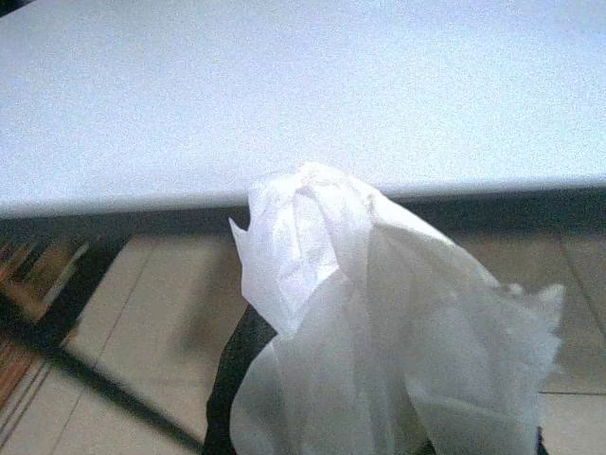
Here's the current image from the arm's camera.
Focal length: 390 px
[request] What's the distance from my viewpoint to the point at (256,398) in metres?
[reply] The camera is 0.064 m from the point at (256,398).
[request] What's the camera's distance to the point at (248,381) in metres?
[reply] 0.065 m or so.
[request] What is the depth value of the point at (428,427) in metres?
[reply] Depth: 0.065 m.
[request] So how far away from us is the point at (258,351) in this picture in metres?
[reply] The camera is 0.069 m from the point at (258,351).
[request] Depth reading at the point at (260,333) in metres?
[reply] Close to 0.071 m.
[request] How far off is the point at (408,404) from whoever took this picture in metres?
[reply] Approximately 0.068 m.
